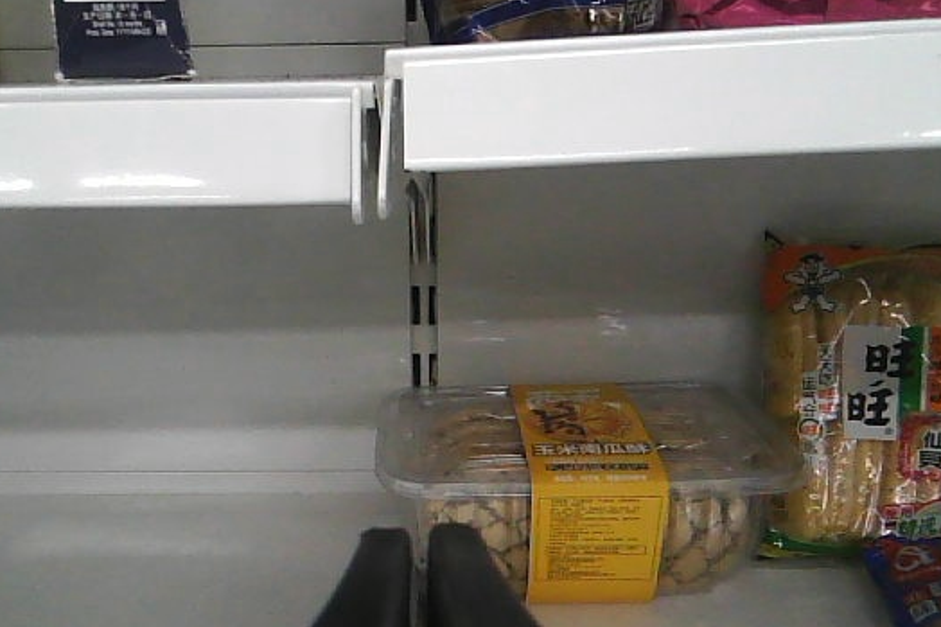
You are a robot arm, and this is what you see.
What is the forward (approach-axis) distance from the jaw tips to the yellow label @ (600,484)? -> Roughly 0.316 meters
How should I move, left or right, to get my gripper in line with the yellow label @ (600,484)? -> Right
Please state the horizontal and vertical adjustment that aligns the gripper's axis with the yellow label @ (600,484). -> 0.102 meters right, 0.157 meters down
